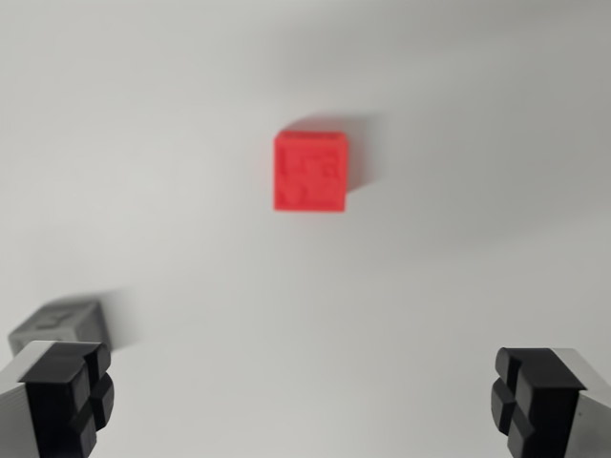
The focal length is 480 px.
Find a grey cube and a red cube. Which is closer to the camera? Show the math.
Grey cube: pixel (71, 320), depth ≈ 40.4 cm
Red cube: pixel (310, 176), depth ≈ 35.7 cm
Compare the depths: 35.7 < 40.4
Closer: red cube
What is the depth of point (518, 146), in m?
0.400
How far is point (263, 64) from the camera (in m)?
0.382
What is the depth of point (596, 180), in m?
0.408
